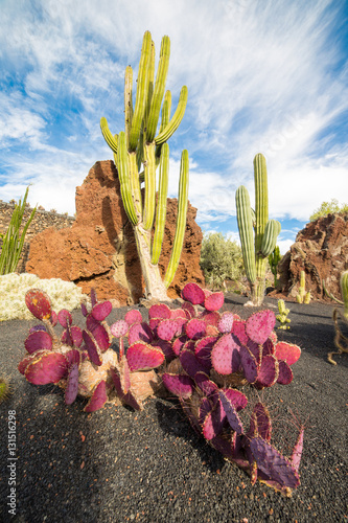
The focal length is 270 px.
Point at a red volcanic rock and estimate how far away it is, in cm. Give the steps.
Pixel: (110, 244)
Opposite edges: (35, 237), (200, 252)
Apparent size = sqrt((200 - 35)^2 + (252 - 237)^2) = 166 px
Real size: about 282.3 cm
Depth = focal length * real size / apparent size = 270 * 282.3 / 166 = 459.2 cm
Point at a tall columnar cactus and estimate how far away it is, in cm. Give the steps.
Pixel: (151, 157)
Opposite edges: (146, 31), (155, 297)
Apparent size = sqrt((155 - 146)^2 + (297 - 31)^2) = 266 px
Real size: about 420.4 cm
Depth = focal length * real size / apparent size = 270 * 420.4 / 266 = 426.7 cm
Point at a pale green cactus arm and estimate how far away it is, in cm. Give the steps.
Pixel: (179, 220)
Opposite edges: (167, 287), (187, 152)
Apparent size = sqrt((187 - 167)^2 + (287 - 152)^2) = 136 px
Real size: about 224.0 cm
Depth = focal length * real size / apparent size = 270 * 224.0 / 136 = 444.7 cm
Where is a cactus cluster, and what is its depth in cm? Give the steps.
Pixel: (180, 365)
Opposite edges: (29, 309), (301, 428)
Apparent size = sqrt((301 - 29)^2 + (428 - 309)^2) = 297 px
Real size: about 176.5 cm
Depth = focal length * real size / apparent size = 270 * 176.5 / 297 = 160.5 cm
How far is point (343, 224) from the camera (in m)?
5.57
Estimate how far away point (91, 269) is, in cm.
447.8
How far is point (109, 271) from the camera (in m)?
4.63
